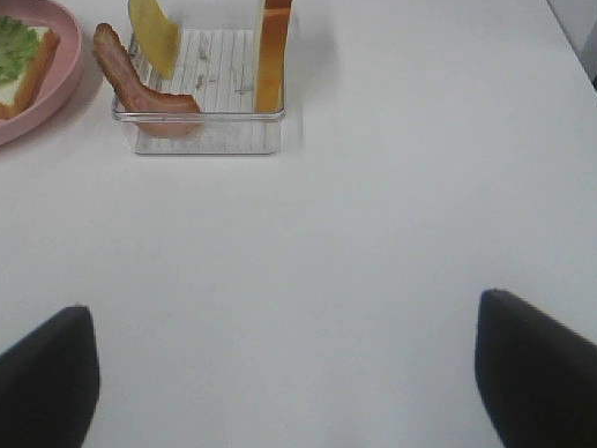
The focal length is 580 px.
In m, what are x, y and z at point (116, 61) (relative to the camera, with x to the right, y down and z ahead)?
(-0.139, -0.124, 0.430)

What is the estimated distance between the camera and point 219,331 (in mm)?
380

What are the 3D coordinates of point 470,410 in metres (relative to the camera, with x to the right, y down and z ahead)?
(0.101, 0.109, 0.354)

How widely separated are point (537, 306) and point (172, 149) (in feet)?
0.969

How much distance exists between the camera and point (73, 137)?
481 millimetres

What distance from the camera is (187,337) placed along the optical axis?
1.235 ft

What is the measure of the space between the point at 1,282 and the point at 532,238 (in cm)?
37.8

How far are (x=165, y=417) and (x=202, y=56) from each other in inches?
13.44

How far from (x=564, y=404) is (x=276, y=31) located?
0.377m

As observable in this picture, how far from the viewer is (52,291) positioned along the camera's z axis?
0.394 meters

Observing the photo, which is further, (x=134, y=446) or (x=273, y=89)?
(x=273, y=89)

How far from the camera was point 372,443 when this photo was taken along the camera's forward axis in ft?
1.116

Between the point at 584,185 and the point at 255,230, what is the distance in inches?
10.25

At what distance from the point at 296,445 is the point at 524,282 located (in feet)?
0.628

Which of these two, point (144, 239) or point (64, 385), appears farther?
point (144, 239)

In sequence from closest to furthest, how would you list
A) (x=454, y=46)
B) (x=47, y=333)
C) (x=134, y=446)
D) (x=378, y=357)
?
1. (x=47, y=333)
2. (x=134, y=446)
3. (x=378, y=357)
4. (x=454, y=46)

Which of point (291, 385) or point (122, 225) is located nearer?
point (291, 385)

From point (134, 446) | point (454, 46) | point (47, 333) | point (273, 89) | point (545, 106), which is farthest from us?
point (454, 46)

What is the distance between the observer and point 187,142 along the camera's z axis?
1.515 ft

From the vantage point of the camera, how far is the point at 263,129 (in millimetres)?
453

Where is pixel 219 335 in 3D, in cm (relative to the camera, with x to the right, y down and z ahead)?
(-5.1, 7.2, 37.8)

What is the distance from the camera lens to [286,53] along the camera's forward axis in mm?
554

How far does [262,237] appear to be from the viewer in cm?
42.5
